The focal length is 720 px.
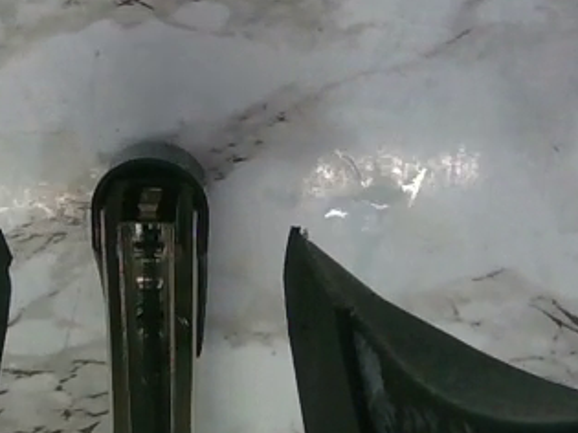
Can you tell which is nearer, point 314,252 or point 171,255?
point 314,252

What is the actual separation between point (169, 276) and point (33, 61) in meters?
0.064

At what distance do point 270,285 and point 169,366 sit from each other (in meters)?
0.040

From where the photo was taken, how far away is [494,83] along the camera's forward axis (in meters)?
0.186

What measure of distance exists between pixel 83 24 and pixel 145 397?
3.68 inches

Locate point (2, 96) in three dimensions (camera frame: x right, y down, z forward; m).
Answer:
(-0.073, -0.031, 0.174)

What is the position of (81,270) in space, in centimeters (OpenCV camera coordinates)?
(-5.8, 1.5, 19.8)

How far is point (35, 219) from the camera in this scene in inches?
7.47

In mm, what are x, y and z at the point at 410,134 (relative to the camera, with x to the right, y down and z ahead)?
(30, -21, 190)

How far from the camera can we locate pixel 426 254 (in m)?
0.205

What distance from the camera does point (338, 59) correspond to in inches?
7.06

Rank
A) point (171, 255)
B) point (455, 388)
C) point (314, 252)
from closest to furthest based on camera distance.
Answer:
point (455, 388)
point (314, 252)
point (171, 255)

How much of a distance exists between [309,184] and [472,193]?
0.043 metres

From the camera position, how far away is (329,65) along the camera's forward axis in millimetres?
180

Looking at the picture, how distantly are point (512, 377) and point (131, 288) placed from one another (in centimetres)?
10.4

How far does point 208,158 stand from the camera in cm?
18.7

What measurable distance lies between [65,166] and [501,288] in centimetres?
12.4

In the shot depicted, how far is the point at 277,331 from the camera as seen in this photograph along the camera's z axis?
0.212 m

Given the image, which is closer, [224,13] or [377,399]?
[377,399]

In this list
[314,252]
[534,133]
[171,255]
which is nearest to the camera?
[314,252]

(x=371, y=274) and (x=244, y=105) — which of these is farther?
(x=371, y=274)

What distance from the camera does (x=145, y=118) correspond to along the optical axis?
0.593 feet

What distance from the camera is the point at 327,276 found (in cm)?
12.2
